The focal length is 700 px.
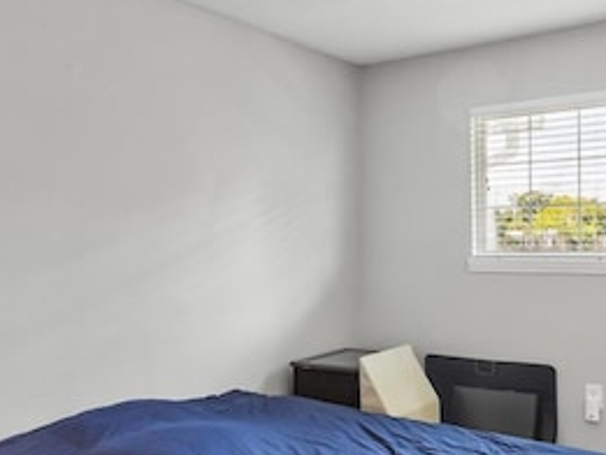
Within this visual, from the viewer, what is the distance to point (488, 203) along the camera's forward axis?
4.02 meters

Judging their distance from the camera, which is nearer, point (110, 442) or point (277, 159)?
point (110, 442)

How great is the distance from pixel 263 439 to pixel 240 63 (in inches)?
77.8

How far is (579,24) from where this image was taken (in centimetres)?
357

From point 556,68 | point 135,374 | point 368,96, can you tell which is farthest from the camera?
point 368,96

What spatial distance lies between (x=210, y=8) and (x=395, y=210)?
1.65 m

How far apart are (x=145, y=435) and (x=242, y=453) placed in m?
0.35

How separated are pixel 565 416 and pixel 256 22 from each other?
8.64ft

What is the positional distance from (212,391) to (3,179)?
4.65 feet

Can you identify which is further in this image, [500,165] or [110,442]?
[500,165]

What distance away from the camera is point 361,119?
4.51 meters

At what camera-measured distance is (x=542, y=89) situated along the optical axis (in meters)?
3.73

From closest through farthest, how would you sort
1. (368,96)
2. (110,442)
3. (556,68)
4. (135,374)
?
(110,442), (135,374), (556,68), (368,96)

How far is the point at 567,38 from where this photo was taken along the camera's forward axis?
3653 mm

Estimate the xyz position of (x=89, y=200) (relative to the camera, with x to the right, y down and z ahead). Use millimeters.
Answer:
(-871, -108, 2985)

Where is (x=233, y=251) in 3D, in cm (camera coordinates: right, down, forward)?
(-34, 13, 361)

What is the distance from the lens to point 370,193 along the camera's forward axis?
447cm

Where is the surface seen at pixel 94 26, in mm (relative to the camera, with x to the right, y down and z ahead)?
(-858, -836, 3018)

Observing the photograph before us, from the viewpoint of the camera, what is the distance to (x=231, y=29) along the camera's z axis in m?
3.65

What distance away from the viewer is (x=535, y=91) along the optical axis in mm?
3759

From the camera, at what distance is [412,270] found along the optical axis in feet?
13.9

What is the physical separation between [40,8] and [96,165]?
2.11 feet

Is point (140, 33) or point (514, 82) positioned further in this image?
point (514, 82)
